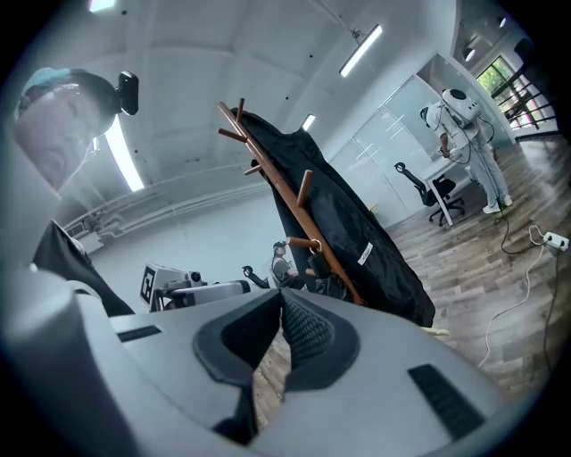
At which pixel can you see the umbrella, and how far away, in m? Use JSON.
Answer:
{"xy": [332, 282], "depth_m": 0.281}

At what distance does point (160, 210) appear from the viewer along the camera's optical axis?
206.7 centimetres

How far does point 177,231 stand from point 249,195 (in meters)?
2.01

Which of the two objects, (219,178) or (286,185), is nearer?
(286,185)

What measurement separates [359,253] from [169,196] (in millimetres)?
3468

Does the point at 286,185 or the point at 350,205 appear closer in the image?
the point at 350,205

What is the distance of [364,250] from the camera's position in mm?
290

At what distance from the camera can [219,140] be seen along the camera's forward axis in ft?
8.44

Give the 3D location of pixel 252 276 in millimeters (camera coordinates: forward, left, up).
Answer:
(2024, 516, -802)

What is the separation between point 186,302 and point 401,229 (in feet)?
11.17

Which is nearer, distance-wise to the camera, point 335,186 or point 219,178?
point 335,186

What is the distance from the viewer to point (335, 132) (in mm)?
3116

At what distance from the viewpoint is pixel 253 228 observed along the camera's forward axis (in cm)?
329.0

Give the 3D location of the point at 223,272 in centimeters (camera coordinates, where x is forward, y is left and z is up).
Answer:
(258.1, 129.4, -98.3)

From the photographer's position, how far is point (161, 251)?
2166mm

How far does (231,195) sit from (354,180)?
10.401 ft

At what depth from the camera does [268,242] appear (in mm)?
3308

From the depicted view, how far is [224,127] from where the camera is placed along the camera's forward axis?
2.35 metres
